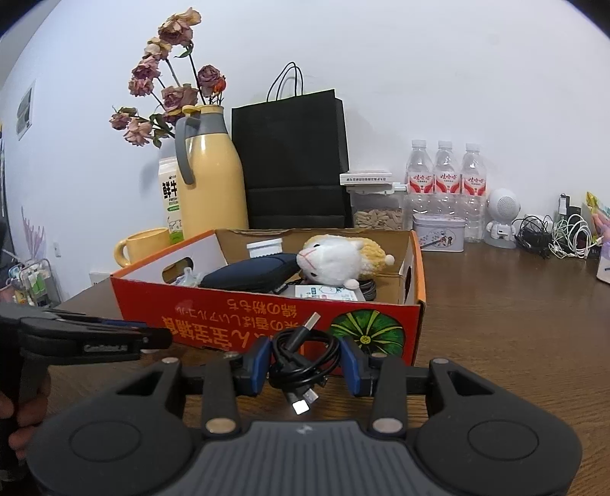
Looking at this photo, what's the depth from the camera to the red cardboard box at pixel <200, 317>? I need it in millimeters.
240 mm
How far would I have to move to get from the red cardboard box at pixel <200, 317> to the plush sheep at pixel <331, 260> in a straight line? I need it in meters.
0.131 m
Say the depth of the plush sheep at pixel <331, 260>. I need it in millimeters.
263 mm
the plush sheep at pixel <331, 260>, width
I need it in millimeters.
47 mm
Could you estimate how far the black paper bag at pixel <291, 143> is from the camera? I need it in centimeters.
55.0 cm
